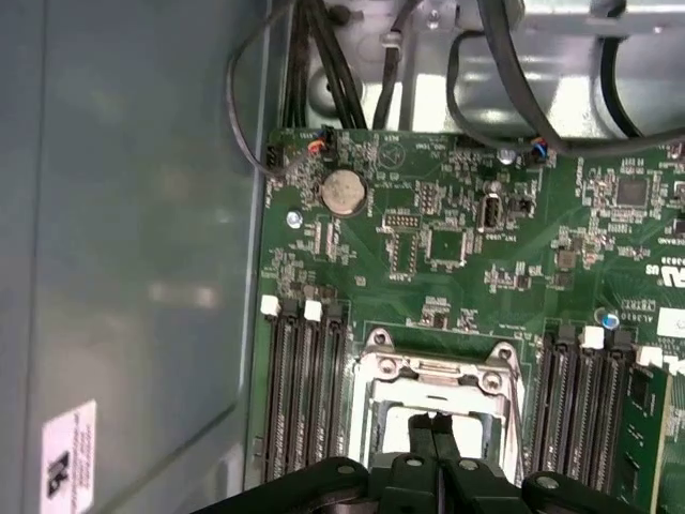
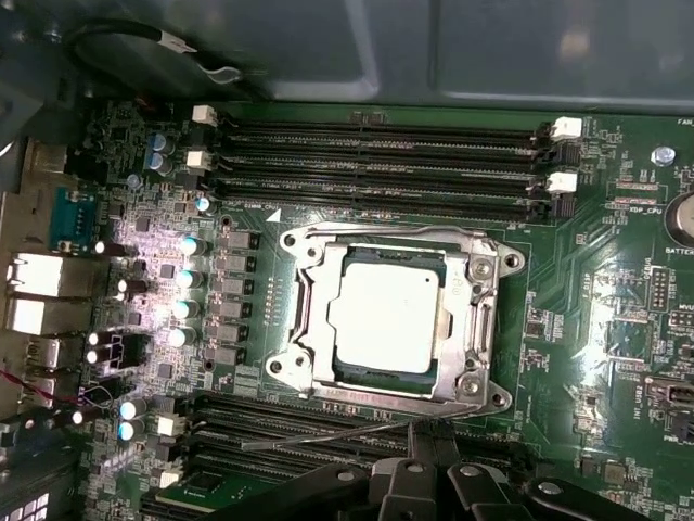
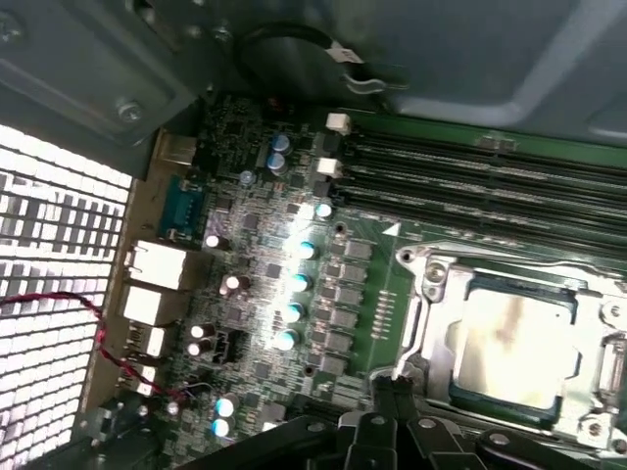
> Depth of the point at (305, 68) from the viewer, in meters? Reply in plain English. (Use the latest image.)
0.156 meters.
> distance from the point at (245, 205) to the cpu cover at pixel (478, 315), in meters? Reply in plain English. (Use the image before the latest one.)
Somewhere around 0.111 meters.
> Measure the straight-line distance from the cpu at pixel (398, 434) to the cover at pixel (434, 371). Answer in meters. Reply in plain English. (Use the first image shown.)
It comes to 0.033 meters.
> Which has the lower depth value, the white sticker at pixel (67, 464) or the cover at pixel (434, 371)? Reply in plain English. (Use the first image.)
The white sticker is the nearer one.
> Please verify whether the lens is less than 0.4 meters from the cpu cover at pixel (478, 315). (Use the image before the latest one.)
yep
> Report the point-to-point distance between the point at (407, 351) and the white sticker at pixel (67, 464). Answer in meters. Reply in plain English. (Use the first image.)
It's about 0.134 meters.
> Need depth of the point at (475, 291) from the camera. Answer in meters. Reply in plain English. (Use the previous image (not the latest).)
Looks like 0.172 meters.
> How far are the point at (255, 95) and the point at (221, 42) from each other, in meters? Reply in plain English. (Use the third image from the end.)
Around 0.034 meters, point to point.
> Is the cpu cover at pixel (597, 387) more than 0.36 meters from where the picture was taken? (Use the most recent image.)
nope
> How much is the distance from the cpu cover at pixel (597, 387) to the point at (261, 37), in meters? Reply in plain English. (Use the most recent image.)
~0.179 meters
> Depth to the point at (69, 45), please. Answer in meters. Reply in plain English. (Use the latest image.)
The point at (69, 45) sits about 0.098 meters away.
